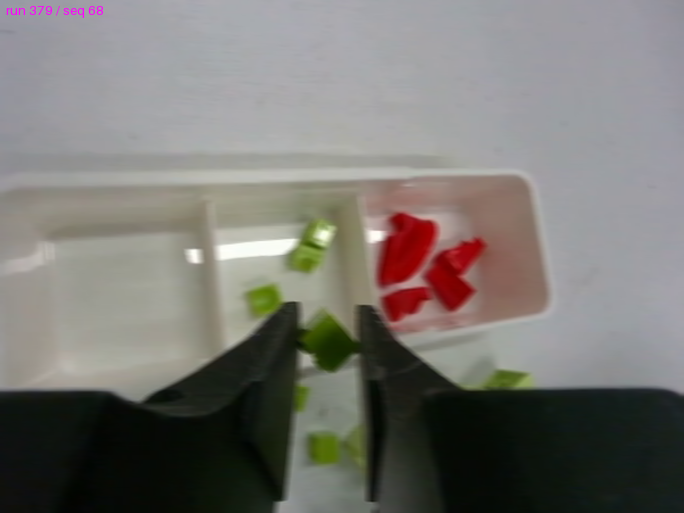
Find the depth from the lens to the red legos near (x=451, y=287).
About 30.7 cm.
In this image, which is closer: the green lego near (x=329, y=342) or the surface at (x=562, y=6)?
The green lego near (x=329, y=342).
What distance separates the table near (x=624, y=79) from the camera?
About 44.1 cm.
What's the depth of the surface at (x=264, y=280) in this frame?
About 27.1 cm.
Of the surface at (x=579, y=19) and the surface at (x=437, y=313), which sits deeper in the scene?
The surface at (x=579, y=19).
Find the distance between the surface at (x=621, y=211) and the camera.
About 41.0 cm.
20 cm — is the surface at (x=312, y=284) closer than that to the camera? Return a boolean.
False
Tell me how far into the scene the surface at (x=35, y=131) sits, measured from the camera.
About 24.2 cm.
